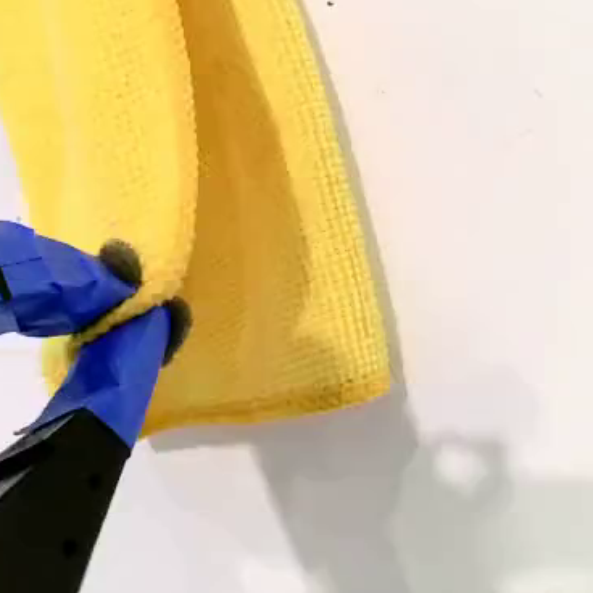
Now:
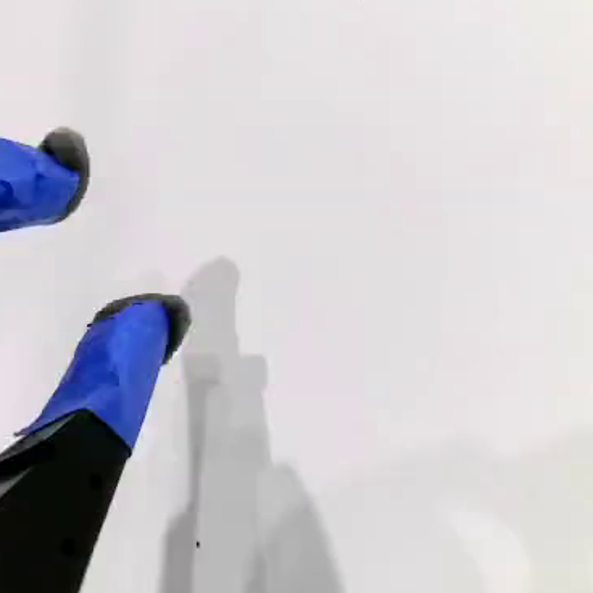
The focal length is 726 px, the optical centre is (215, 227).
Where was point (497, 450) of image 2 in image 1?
out of view
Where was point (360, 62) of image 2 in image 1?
out of view
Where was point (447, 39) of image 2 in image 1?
out of view
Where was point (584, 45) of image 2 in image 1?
out of view
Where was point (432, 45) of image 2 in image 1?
out of view
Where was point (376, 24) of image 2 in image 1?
out of view
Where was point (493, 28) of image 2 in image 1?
out of view
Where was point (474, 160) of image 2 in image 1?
out of view
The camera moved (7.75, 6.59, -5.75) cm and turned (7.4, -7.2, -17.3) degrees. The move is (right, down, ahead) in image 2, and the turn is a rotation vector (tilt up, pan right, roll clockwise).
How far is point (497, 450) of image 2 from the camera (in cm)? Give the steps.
Same point in image 1: out of view, so can't triangulate
Estimated depth ~ 11.5 cm
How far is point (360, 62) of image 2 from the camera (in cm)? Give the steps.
Same point in image 1: out of view, so can't triangulate
Estimated depth ~ 14.9 cm
